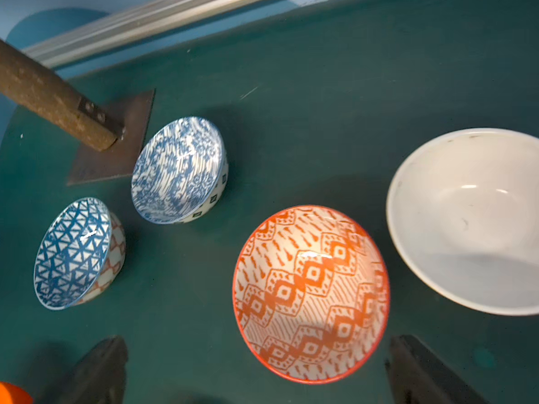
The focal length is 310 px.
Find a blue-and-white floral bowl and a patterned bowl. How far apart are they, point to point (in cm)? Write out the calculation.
Blue-and-white floral bowl: pixel (82, 249), depth ≈ 38.1 cm
Patterned bowl: pixel (309, 280), depth ≈ 27.3 cm
Gap in the image plane ≈ 26.2 cm
Depth gap = 38.1 - 27.3 = 10.8 cm
Distance = √(gap in the image plane² + depth gap²) = √(26.2² + 10.8²) = 28.3 cm
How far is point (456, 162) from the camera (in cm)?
23.3
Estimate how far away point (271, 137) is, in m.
0.37
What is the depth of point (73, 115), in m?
0.41
